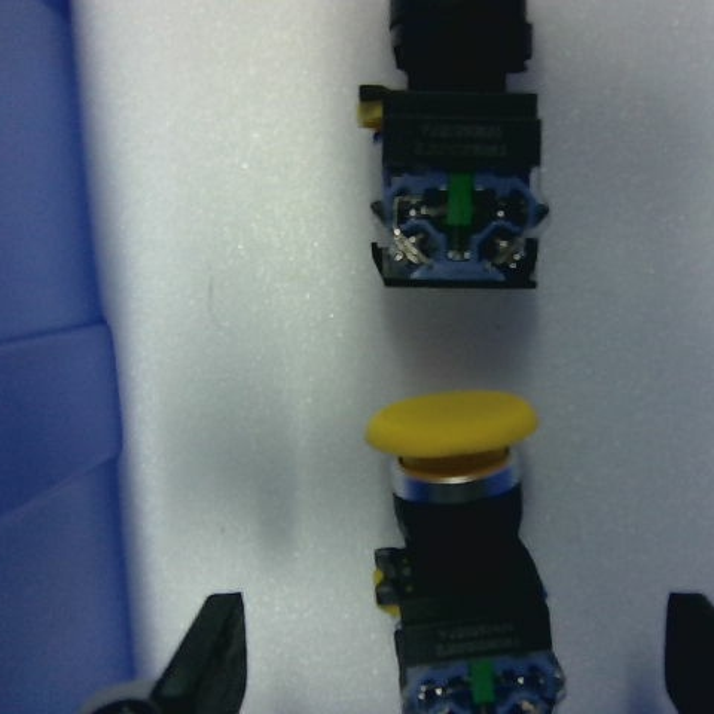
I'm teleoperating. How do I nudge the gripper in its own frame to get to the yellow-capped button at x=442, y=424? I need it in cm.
0.5 cm left / 4.3 cm up / 0.0 cm forward
